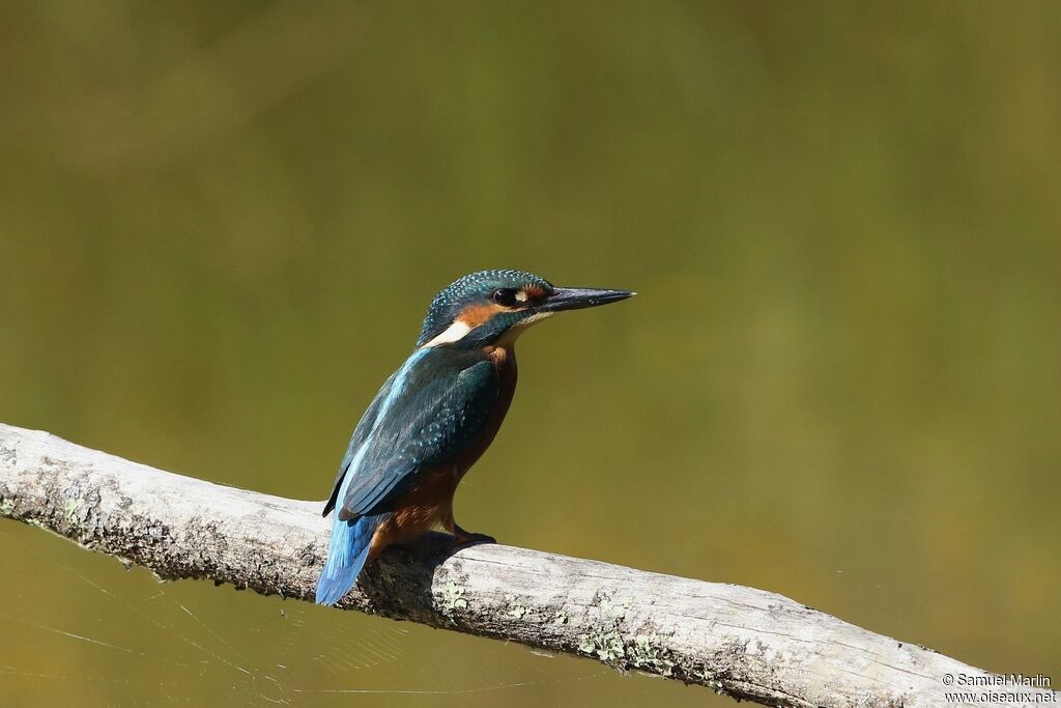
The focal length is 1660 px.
Where along the depth axis is the kingfisher, counting from the camera?
=> Approximately 577 mm.
